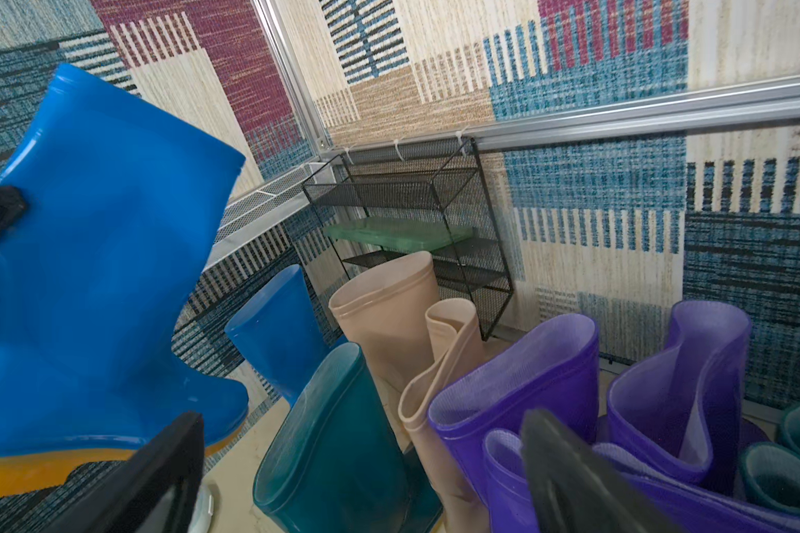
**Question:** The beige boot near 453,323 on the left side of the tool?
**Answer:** No.

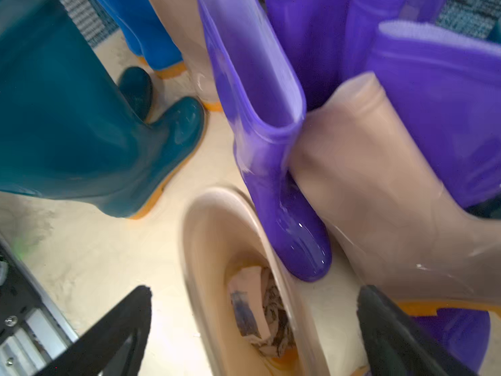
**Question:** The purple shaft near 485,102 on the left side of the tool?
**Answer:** No.

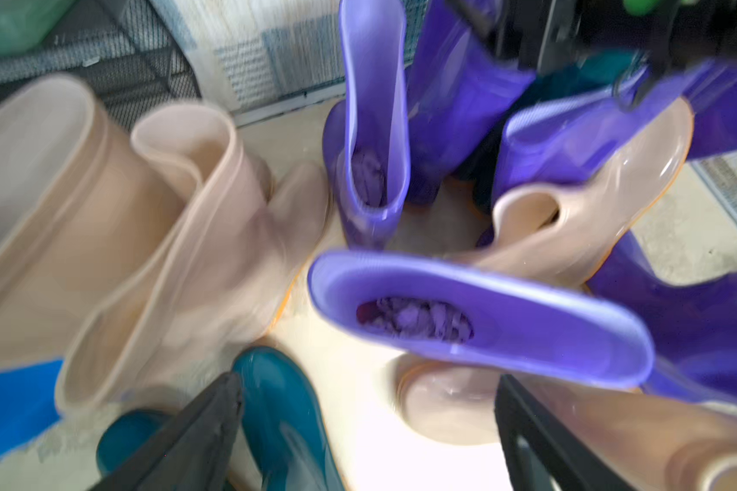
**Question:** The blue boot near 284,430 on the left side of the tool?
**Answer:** Yes.

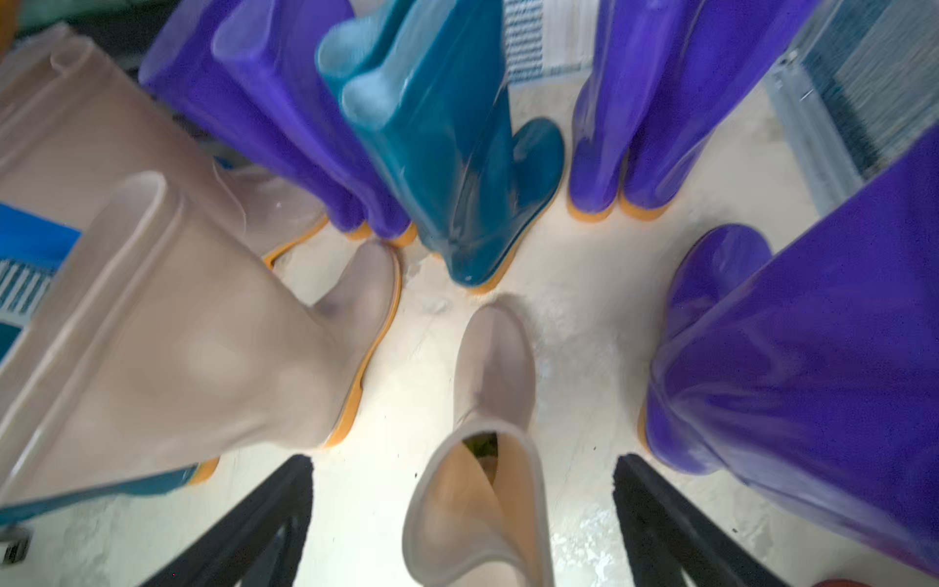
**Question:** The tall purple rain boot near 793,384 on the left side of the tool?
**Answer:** No.

